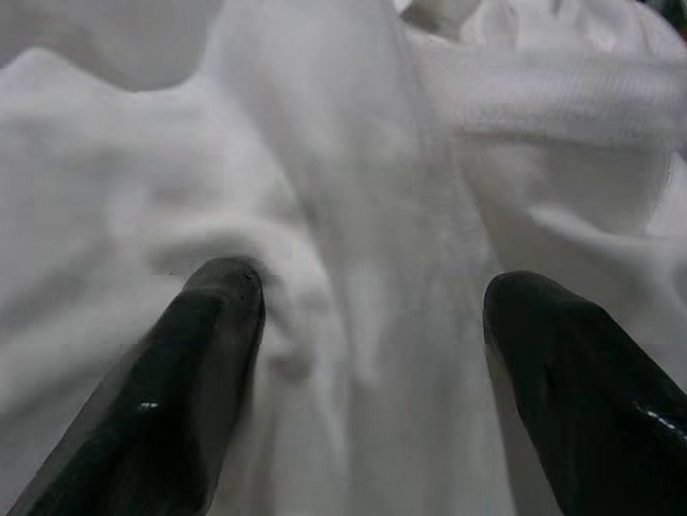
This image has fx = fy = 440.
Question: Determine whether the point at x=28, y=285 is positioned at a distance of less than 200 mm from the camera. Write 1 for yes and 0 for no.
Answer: 1

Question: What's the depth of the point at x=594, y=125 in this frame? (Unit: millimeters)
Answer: 103

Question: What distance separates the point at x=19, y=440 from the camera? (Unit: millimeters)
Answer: 76

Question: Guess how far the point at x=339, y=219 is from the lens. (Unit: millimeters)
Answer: 95

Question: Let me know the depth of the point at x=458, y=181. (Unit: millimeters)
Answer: 101

